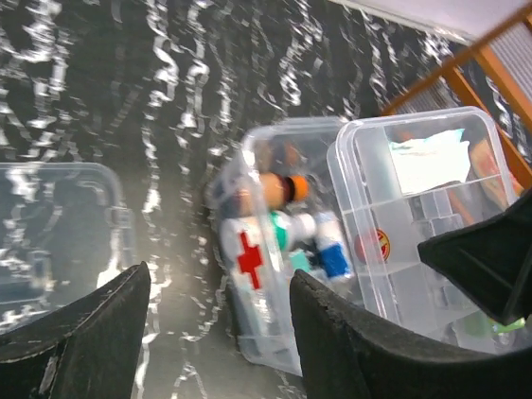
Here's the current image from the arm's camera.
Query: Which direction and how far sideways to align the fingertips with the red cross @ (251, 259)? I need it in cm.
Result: right by 2.8 centimeters
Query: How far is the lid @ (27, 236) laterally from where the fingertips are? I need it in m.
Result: left by 0.181 meters
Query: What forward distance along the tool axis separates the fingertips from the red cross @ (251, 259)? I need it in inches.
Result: approximately 4.7 inches
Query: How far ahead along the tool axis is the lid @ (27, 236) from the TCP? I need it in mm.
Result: approximately 134 millimeters
